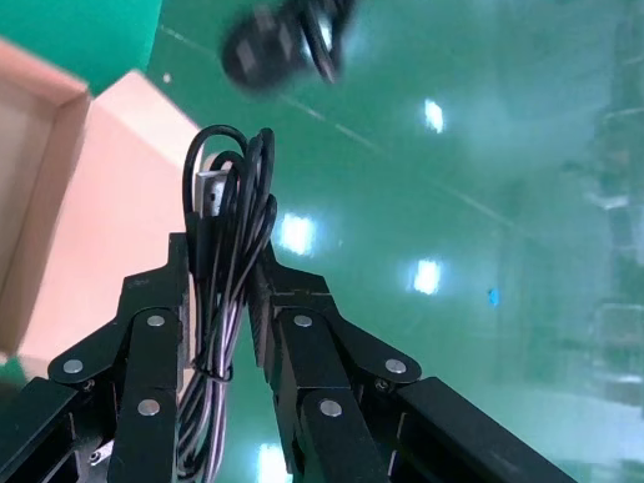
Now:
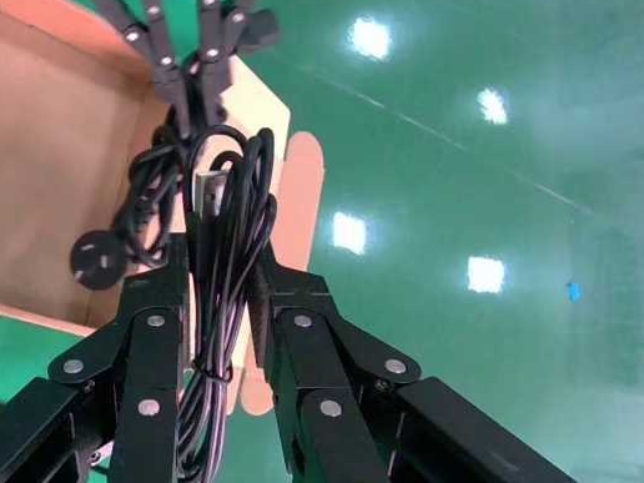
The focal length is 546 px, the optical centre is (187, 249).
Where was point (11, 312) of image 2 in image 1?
out of view
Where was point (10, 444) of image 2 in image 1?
on the gripper
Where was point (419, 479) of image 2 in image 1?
on the gripper
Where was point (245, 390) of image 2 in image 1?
hidden
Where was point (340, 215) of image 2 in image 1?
hidden
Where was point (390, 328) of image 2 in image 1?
hidden
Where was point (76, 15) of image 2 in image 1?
out of view
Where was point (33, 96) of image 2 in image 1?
out of view
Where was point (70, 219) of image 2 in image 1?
out of view
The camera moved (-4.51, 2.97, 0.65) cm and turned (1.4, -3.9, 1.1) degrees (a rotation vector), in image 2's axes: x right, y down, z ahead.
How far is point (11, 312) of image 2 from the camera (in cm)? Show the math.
Match in image 1: out of view, so can't triangulate
Estimated depth ≈ 39.1 cm
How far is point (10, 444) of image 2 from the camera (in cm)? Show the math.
Match in image 1: it moves with the camera, so can't triangulate
Estimated depth ≈ 8.1 cm
